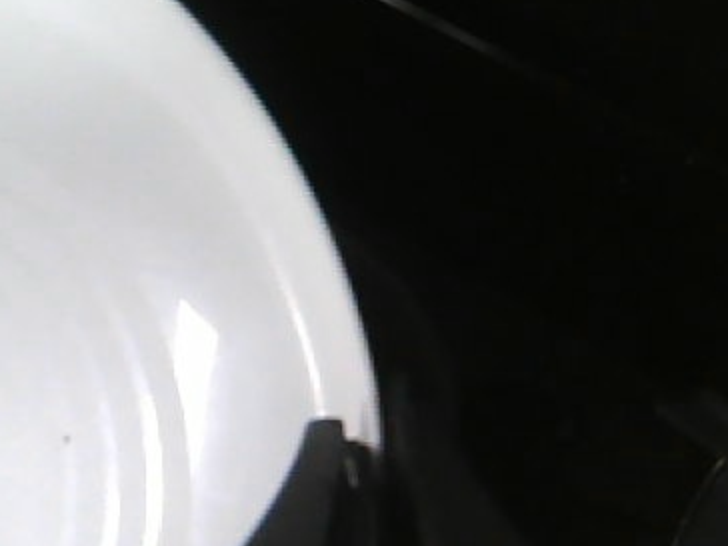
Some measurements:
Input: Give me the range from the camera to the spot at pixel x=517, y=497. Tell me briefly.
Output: The spot at pixel x=517, y=497 has a depth from the camera of 22.5 cm.
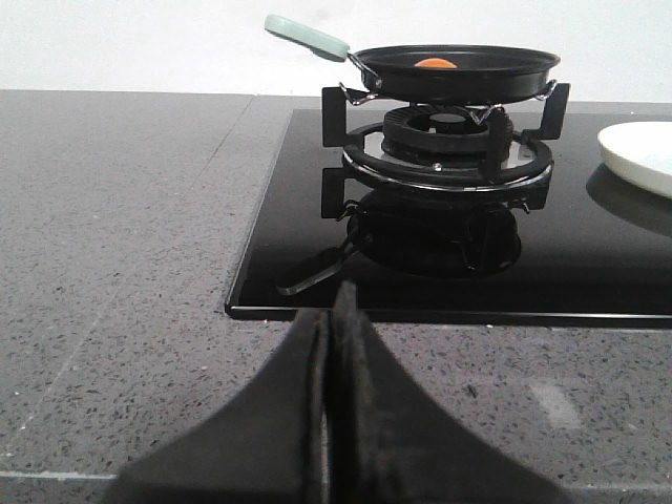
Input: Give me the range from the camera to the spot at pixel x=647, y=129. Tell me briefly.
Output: The spot at pixel x=647, y=129 has a depth from the camera of 49.2 cm.
